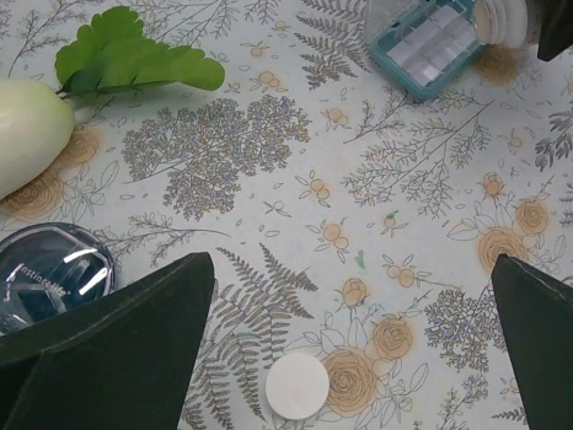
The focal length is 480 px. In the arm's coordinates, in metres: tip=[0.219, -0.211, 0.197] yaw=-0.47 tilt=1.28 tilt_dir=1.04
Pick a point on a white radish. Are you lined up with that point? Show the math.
White radish: at (25, 124)
Going straight down, the gripper lands at: (298, 340)
Offset right in the image: about -0.170 m
Offset up in the image: about 0.110 m
Image right, in the arm's axes = (cos(yaw), sin(yaw)) = (cos(-0.47), sin(-0.47)) = (0.892, -0.453)
Image up, in the arm's axes = (-sin(yaw), cos(yaw)) = (0.453, 0.892)
Move = offset right * image right + offset up * image up = -0.170 * (0.892, -0.453) + 0.110 * (0.453, 0.892) = (-0.102, 0.175) m
Target = tip + move = (0.219, -0.211) + (-0.102, 0.175) = (0.117, -0.036) m
Distance to move = sqrt((-0.102)^2 + 0.175^2) = 0.203 m
Lined up (within 0.02 m)? 0.203 >= 0.02, so no
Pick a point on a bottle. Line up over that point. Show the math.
Bottle: at (508, 16)
Going straight down, the gripper lands at: (298, 340)
Offset right in the image: about 0.132 m
Offset up in the image: about 0.223 m
Image right, in the arm's axes = (cos(yaw), sin(yaw)) = (cos(-0.47), sin(-0.47)) = (0.892, -0.453)
Image up, in the arm's axes = (-sin(yaw), cos(yaw)) = (0.453, 0.892)
Move = offset right * image right + offset up * image up = 0.132 * (0.892, -0.453) + 0.223 * (0.453, 0.892) = (0.219, 0.139) m
Target = tip + move = (0.219, -0.211) + (0.219, 0.139) = (0.438, -0.072) m
Distance to move = sqrt(0.219^2 + 0.139^2) = 0.259 m
Already lined up (within 0.02 m)? 0.259 >= 0.02, so no
